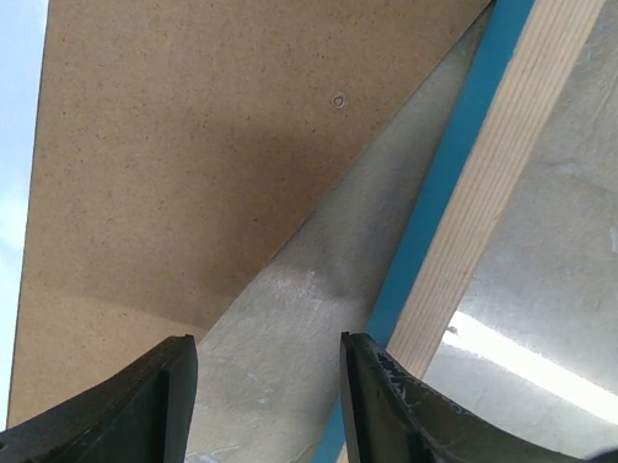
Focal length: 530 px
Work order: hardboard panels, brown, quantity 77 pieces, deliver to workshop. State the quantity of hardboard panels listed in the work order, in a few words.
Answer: 77 pieces
Which sits closer to the camera, the spot at (43, 200) or the spot at (557, 9), in this frame?
Answer: Pretty sure it's the spot at (557, 9).
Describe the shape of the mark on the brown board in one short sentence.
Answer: It is a small ring.
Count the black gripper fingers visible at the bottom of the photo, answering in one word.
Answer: Two
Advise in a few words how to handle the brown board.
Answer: Grip it gently by an edge.
